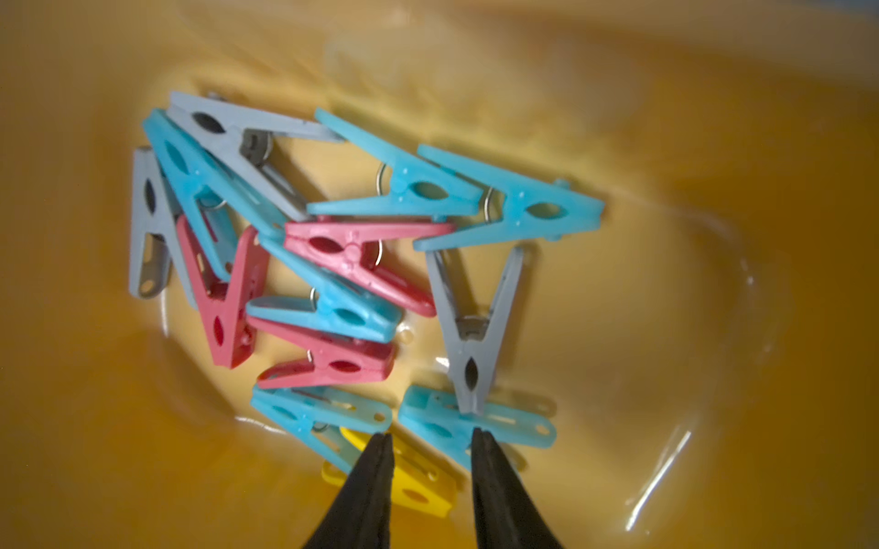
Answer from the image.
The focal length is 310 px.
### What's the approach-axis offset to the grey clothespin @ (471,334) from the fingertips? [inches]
0.9 inches

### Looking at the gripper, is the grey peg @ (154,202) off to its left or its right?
left

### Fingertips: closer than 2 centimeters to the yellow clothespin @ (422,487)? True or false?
false

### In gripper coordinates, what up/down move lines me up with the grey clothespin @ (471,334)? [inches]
0.9 inches up

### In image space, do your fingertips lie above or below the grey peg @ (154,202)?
below

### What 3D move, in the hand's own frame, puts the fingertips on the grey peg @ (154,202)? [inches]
4.0 inches to the left, 2.3 inches up, 1.8 inches forward

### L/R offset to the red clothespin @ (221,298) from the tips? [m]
0.079 meters to the left

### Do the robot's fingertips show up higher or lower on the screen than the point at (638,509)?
higher

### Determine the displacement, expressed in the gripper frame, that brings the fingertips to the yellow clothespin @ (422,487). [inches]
0.2 inches to the left, 1.5 inches down, 0.4 inches forward

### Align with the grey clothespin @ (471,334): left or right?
right

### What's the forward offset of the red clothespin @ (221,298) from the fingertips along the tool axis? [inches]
1.4 inches

